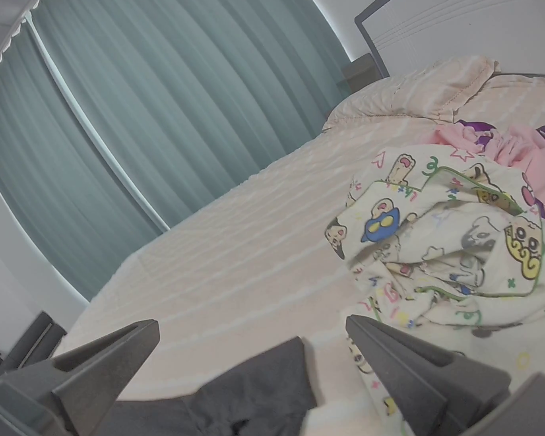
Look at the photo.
The camera sees the surface at (320,159) at a depth of 0.70m.
Between the surface at (166,154) and the surface at (320,159), the distance is 1.09m.
The surface at (172,159) is at a depth of 1.30m.
The surface at (125,249) and the surface at (230,30) differ in depth, and the closer of them is the surface at (230,30).
Comparing the surface at (263,213) with the surface at (166,154), the object at greater depth is the surface at (166,154).
